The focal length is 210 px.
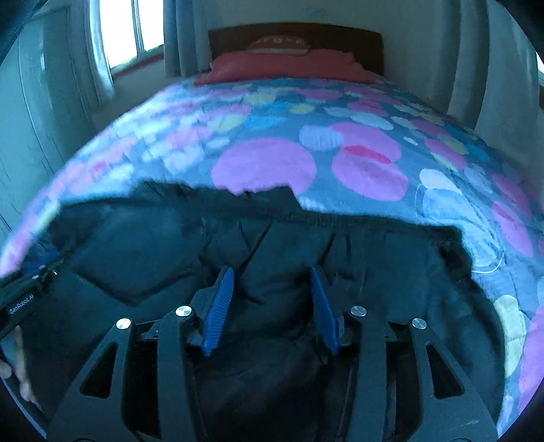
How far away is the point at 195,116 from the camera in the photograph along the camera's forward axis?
51.2cm

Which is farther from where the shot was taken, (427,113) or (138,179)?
(427,113)

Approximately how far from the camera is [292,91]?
0.63m

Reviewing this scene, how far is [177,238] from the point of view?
15.1 centimetres

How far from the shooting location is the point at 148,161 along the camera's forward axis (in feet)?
1.15

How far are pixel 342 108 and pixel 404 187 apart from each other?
34.7 cm

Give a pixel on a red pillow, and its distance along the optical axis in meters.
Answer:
[289,66], 0.882 meters

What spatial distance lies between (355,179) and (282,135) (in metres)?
0.17

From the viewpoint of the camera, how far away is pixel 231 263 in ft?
0.44

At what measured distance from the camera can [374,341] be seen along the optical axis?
0.183ft

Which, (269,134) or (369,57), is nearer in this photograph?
(269,134)

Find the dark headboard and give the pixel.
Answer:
(295,30)

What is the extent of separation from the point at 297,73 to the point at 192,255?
42.57 inches

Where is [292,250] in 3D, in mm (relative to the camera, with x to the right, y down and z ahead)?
(13, 19, 130)

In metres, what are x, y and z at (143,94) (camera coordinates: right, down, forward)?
(-1.173, -1.146, 1.375)

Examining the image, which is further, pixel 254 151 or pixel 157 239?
pixel 254 151

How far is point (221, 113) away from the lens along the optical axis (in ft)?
1.65

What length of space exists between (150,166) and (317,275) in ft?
1.19

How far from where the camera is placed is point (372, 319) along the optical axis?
67 mm
